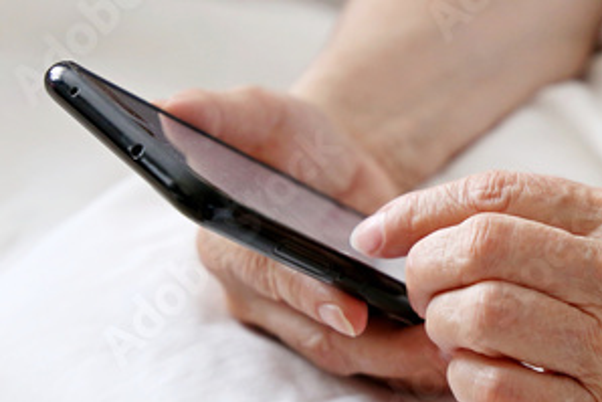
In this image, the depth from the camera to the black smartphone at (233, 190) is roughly four hundred eighty-seven millimetres.
